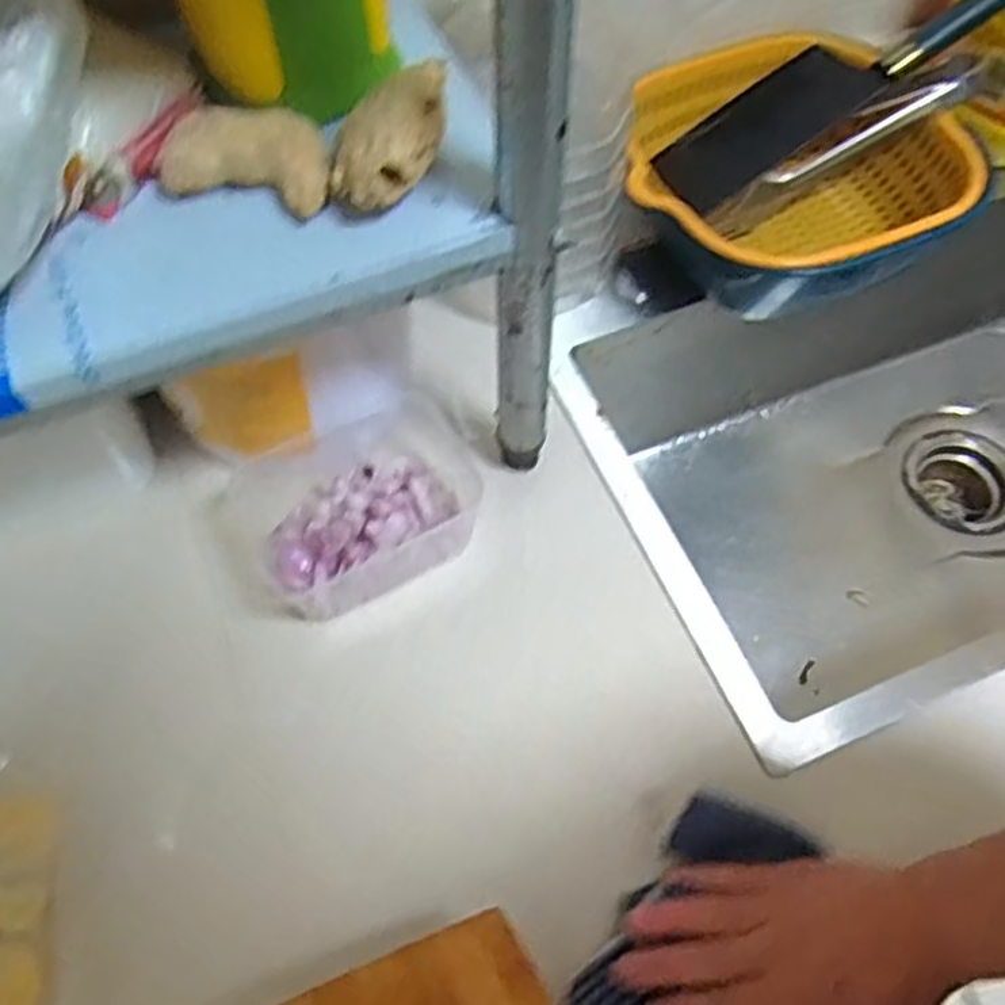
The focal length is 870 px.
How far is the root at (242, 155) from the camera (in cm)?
40.6
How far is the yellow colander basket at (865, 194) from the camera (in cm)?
65.7
